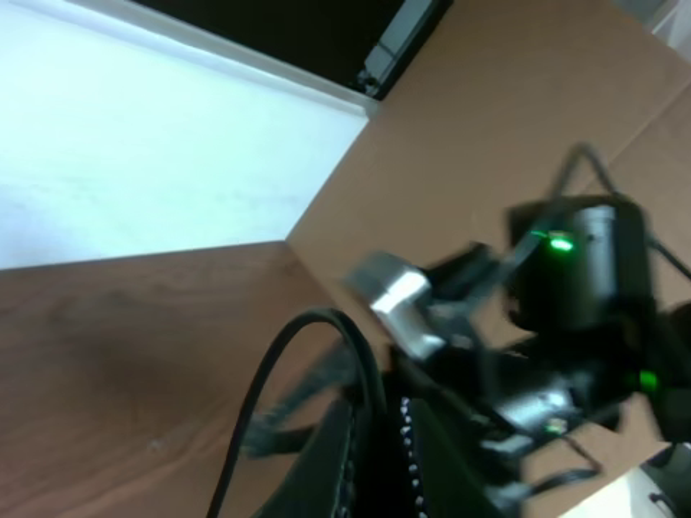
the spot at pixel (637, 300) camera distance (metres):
0.228
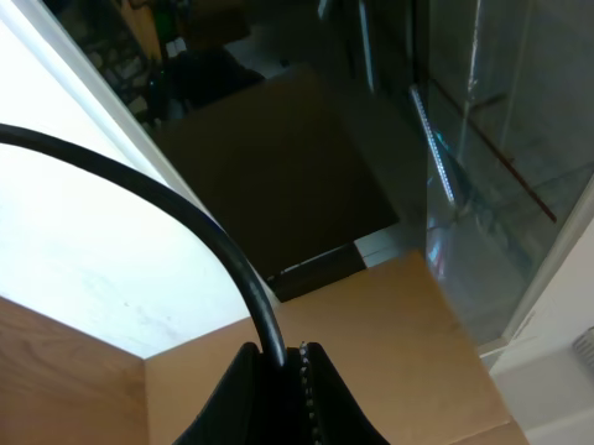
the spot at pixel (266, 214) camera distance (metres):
1.026
